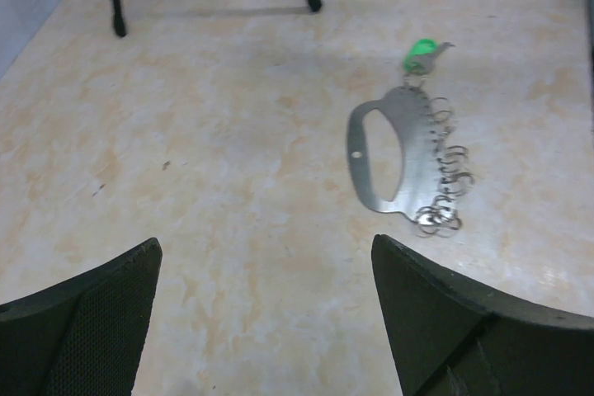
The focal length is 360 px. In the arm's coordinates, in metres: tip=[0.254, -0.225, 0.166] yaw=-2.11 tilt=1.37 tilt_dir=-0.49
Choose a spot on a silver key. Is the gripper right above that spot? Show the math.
Silver key: at (423, 61)
Going straight down, the gripper lands at: (313, 313)
Offset right in the image ≈ 0.130 m
Offset up in the image ≈ 0.250 m
Image right, in the arm's axes = (cos(yaw), sin(yaw)) = (cos(-2.11), sin(-2.11)) = (-0.513, -0.858)
Image up, in the arm's axes = (-sin(yaw), cos(yaw)) = (0.858, -0.513)
Move = offset right × image right + offset up × image up = 0.130 × (-0.513, -0.858) + 0.250 × (0.858, -0.513) = (0.148, -0.240) m
Goal = tip + move = (0.254, -0.225) + (0.148, -0.240) = (0.402, -0.465) m
Length of the move = √(0.148² + (-0.240)²) = 0.282 m
Lined up (within 0.02 m)? 0.282 ≥ 0.02, so no
